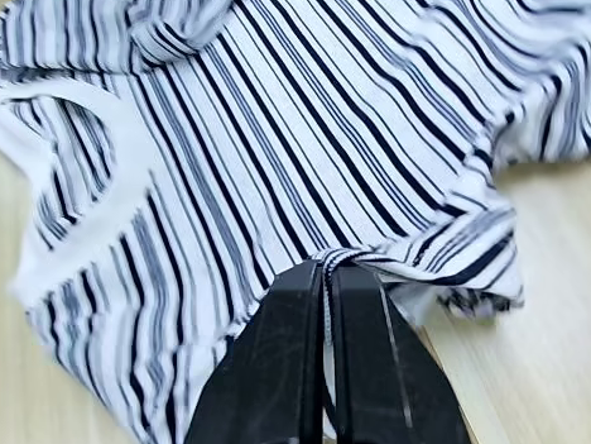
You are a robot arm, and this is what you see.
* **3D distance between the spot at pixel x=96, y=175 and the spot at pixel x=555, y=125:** 23.1cm.
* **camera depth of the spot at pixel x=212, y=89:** 22.6cm.
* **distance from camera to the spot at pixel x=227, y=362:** 6.2cm.
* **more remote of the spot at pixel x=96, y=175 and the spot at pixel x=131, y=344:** The spot at pixel x=96, y=175.
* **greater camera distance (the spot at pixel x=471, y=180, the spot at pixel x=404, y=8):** The spot at pixel x=404, y=8.
